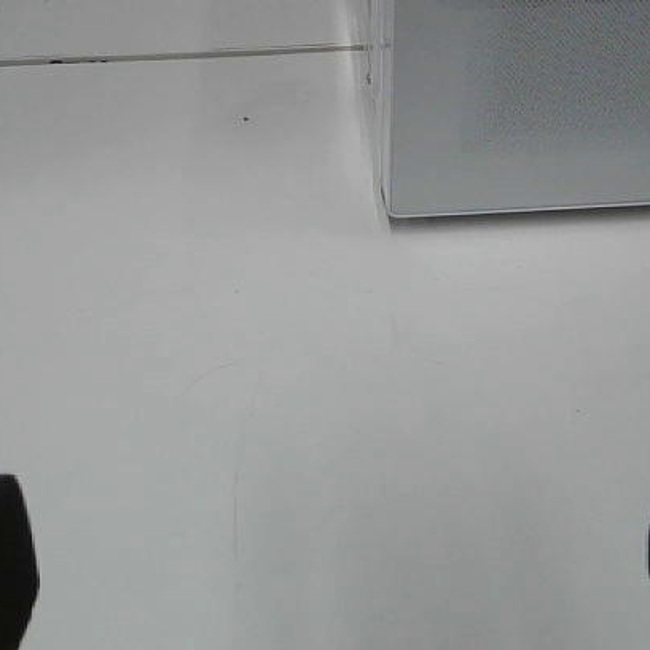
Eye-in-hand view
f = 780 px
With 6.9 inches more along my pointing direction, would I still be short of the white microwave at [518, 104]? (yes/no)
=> Yes.
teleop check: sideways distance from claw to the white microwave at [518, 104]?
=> Right 4.3 inches.
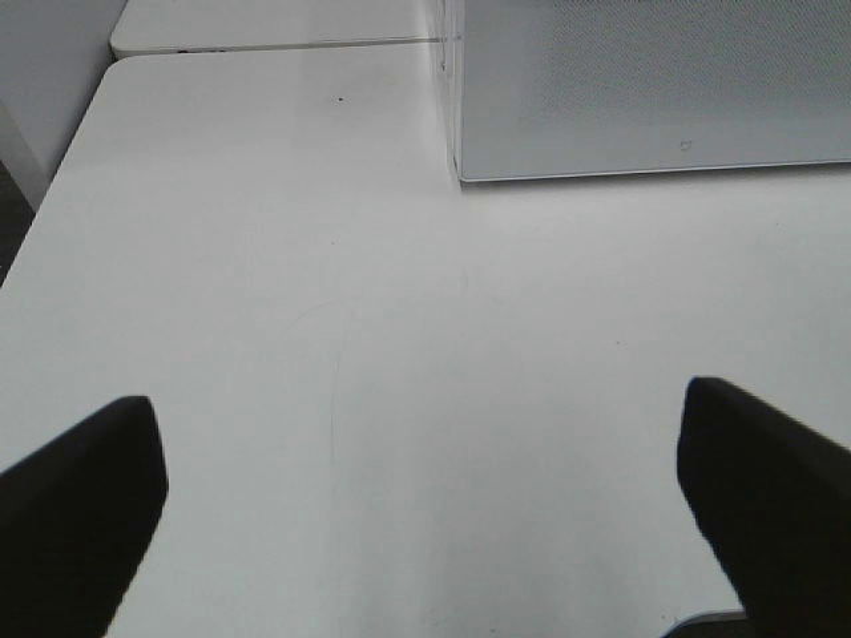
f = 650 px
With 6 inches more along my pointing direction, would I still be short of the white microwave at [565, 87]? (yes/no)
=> Yes.
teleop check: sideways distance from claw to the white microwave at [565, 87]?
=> Right 4.2 inches.
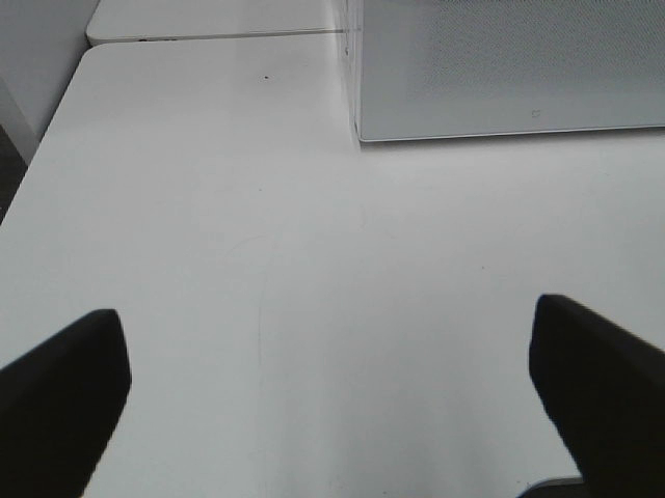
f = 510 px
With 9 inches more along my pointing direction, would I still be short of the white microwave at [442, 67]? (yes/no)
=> Yes.
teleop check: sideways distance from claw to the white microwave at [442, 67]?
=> Right 4.2 inches.
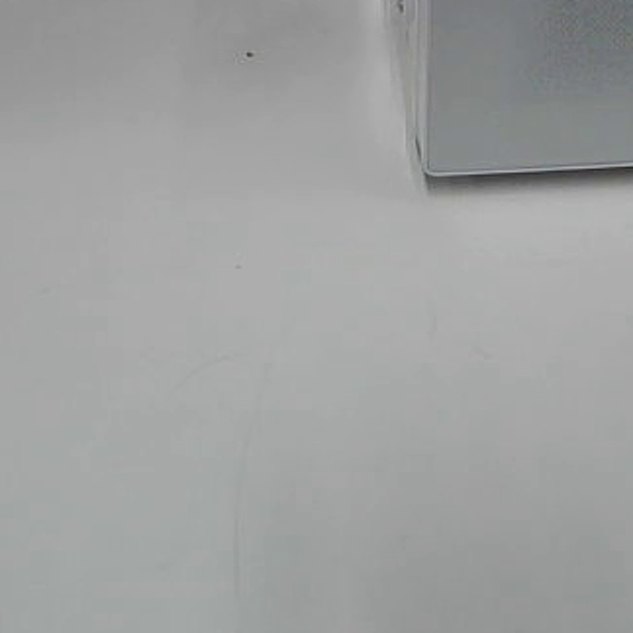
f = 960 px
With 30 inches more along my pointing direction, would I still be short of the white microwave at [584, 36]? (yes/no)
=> No.
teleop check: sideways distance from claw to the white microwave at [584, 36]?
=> Right 4.3 inches.
